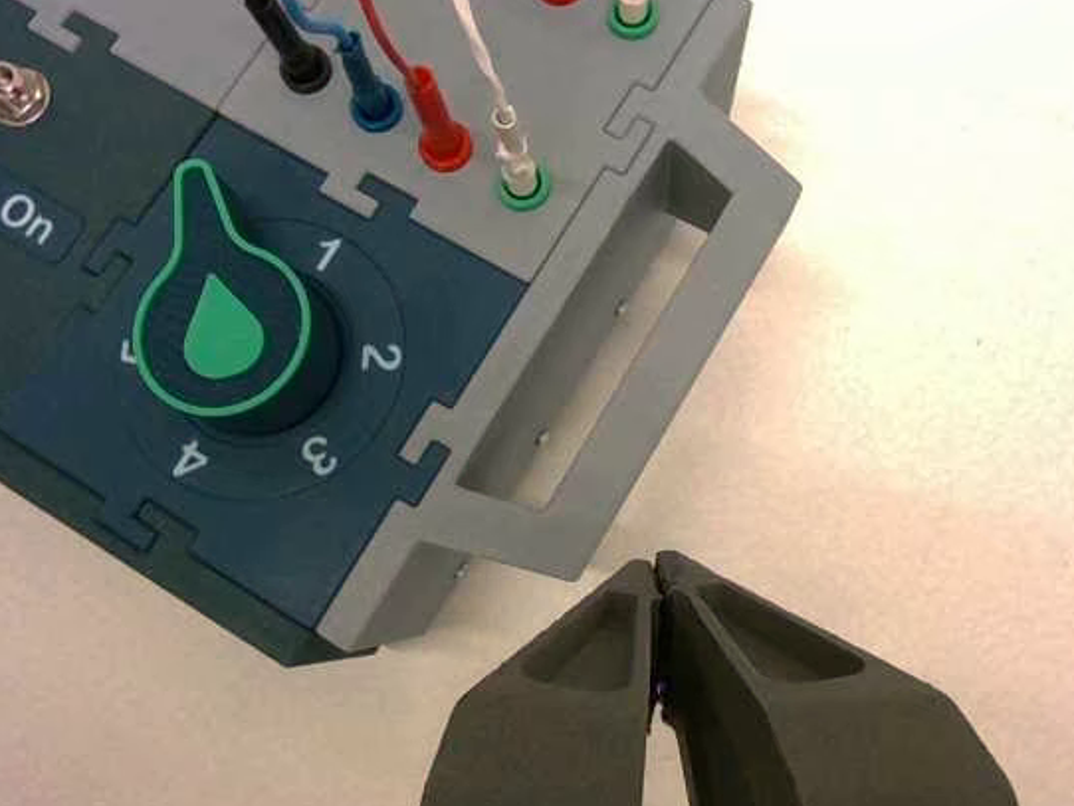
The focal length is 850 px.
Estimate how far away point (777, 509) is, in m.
0.29
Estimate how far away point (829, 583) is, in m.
0.28
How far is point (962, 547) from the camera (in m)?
0.28
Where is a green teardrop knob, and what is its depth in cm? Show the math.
Position in the image: (232, 323)
Edge pixels: (141, 377), (280, 259)
Apparent size = sqrt((280 - 141)^2 + (377 - 259)^2) = 182 px
True size: about 4.1 cm
Depth = focal length * true size / apparent size = 850 * 4.1 / 182 = 19.1 cm
